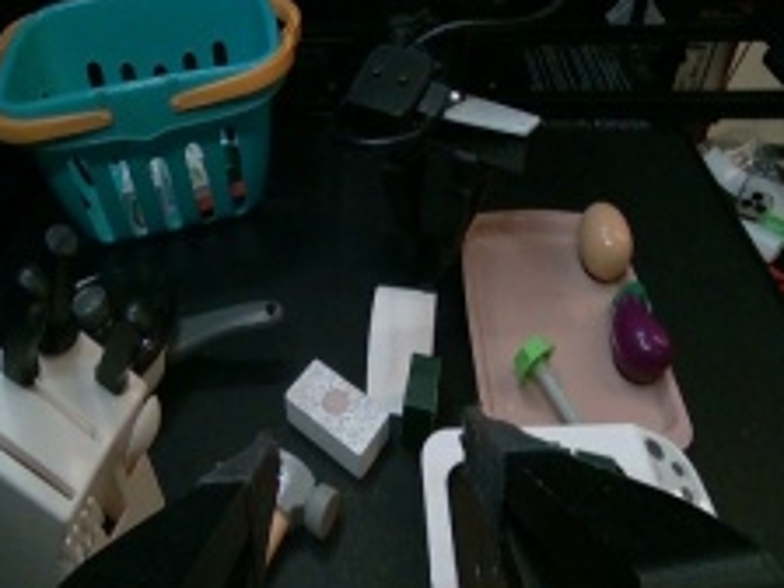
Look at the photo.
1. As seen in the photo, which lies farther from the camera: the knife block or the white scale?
The white scale.
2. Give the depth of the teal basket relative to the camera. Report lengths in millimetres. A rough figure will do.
427 mm.
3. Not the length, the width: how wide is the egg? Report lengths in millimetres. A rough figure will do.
41 mm.
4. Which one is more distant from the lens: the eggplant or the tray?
The tray.
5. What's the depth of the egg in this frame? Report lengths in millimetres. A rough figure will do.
454 mm.
